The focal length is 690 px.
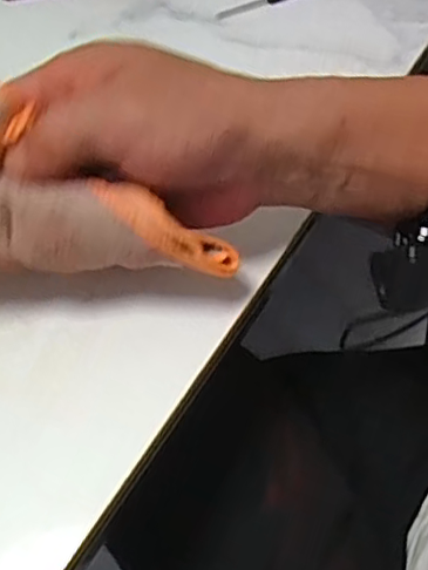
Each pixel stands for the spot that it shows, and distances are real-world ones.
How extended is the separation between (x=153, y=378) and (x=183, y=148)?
12.1cm

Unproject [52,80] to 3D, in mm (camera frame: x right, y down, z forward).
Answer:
(-69, -87, 297)

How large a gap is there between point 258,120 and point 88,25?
22.2cm

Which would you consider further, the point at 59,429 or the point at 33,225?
the point at 59,429

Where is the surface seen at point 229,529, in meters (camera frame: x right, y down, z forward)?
(0.010, 0.164, 0.457)

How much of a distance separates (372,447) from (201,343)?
21.6cm

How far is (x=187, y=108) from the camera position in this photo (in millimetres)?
268

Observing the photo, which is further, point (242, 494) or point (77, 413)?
point (242, 494)

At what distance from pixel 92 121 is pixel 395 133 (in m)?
0.13

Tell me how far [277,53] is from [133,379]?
9.13 inches

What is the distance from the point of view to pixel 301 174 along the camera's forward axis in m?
0.30

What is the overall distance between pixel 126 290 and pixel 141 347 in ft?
0.10

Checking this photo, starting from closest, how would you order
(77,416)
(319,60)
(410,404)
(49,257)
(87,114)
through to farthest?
(87,114)
(49,257)
(77,416)
(319,60)
(410,404)

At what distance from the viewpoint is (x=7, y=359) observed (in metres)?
0.34

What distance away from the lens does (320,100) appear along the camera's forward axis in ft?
0.96

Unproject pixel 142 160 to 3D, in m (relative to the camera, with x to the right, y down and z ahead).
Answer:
(-0.029, -0.050, 0.276)

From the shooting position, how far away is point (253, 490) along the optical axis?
0.47 m

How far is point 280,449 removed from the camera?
491mm

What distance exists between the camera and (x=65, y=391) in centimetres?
33.2

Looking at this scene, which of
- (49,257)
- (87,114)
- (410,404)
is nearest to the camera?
(87,114)

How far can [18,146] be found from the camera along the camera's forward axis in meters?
0.28

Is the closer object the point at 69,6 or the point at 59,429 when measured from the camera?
the point at 59,429

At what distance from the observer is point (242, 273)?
0.35 m
